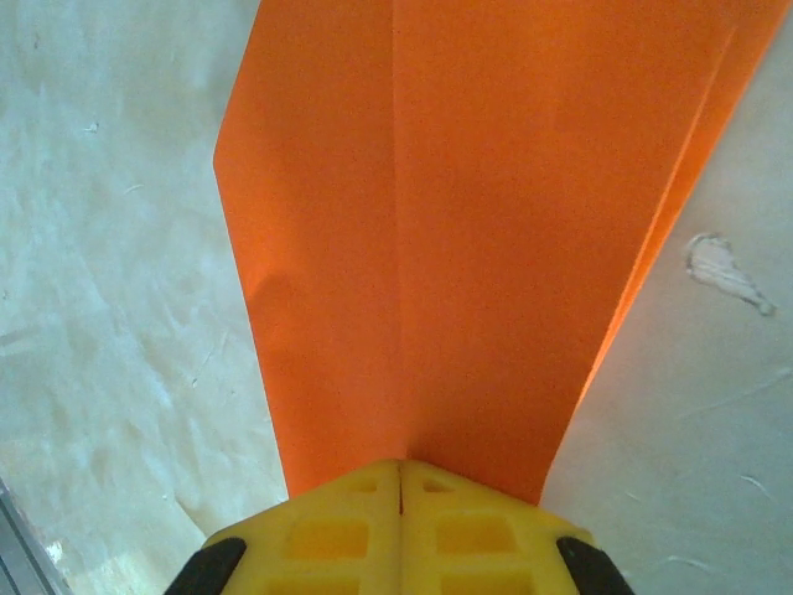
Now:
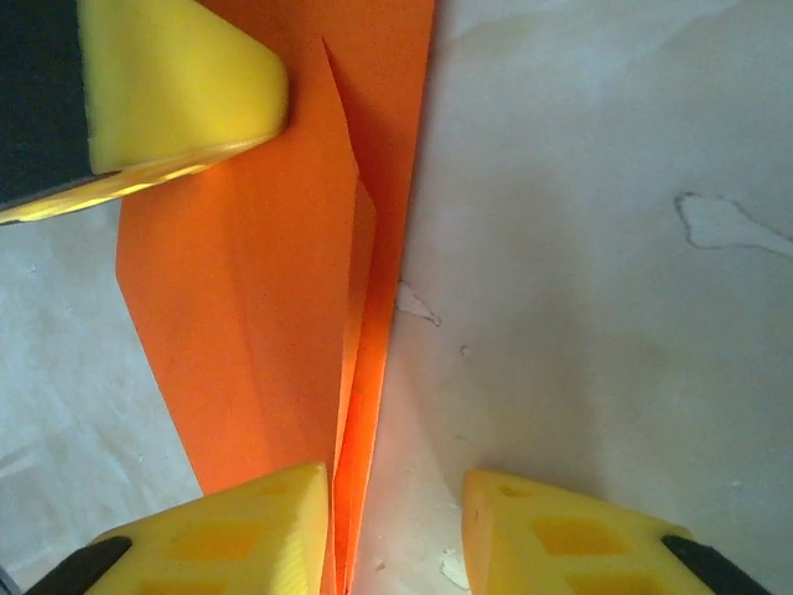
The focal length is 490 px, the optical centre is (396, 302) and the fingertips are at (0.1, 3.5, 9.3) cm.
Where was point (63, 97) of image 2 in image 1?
out of view
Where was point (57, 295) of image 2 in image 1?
[120, 166]
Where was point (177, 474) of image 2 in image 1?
[245, 416]
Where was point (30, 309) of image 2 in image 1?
[78, 177]
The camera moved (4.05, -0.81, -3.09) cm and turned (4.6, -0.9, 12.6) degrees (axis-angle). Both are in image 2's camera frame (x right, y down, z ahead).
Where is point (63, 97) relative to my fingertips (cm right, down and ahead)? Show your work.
Same point in image 1: out of view, so can't triangulate
Estimated depth ≈ 7.5 cm
Right of the camera = (x − centre x) × depth / focal length = (63 − 396) × 7.5 / 490 = -5.1 cm
Down from the camera = (y − centre y) × depth / focal length = (97 − 302) × 7.5 / 490 = -3.1 cm
From the fingertips = (right, down, depth) − fingertips = (-5.1, -3.1, 7.5) − (0.1, 3.5, 9.3) = (-5.2, -6.6, -1.8) cm
Would the fingertips close on that exact spot? no
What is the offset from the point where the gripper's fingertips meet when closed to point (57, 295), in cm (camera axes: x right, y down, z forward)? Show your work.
Same point in image 1: (120, 166)
Lens distortion: small
Without the rotation = (120, 166) rotated by (-4.6, 0.9, -12.6) degrees = (116, 269)
Disparity in x = 116 − 57 = 59 px
Pixels from centre = 116 − 396 = -280 px
Depth = (focal length × move right − pixels from centre × move ahead) / disparity = (490 × 4.05 − (-280) × (-3.09)) / 59 = (1984.5 − 865.2) / 59 = 1119.3 / 59 = 19.0 cm
Right of the camera ≈ -13.4 cm
Down from the camera ≈ -0.3 cm
From the fingertips = (right, down, depth) − fingertips = (-13.4, -0.3, 19.0) − (0.1, 3.5, 9.3) = (-13.5, -3.8, 9.7) cm
Would the fingertips close on that exact spot? no
